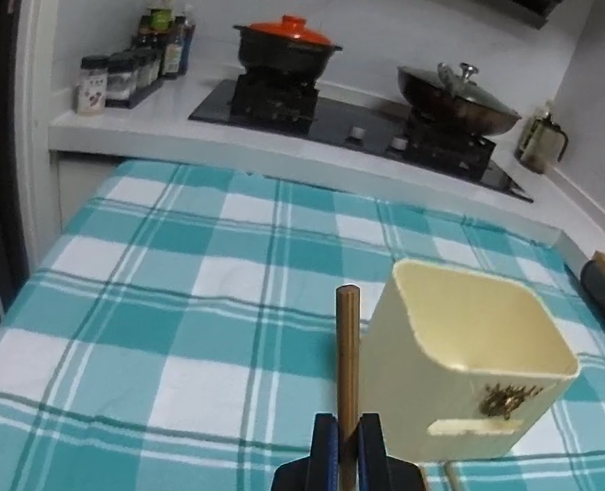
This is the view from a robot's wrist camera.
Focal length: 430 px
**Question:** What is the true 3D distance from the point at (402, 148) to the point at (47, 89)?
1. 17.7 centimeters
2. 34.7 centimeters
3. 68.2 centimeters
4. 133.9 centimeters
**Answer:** 3.

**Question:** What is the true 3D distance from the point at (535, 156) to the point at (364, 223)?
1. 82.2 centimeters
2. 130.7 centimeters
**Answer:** 1.

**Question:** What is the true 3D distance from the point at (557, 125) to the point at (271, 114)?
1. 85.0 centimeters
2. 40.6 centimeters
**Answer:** 1.

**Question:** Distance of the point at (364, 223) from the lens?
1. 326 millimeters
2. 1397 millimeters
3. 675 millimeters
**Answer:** 3.

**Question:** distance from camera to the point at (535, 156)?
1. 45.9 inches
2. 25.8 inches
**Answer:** 1.

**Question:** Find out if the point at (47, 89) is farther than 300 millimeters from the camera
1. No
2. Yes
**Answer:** 2.

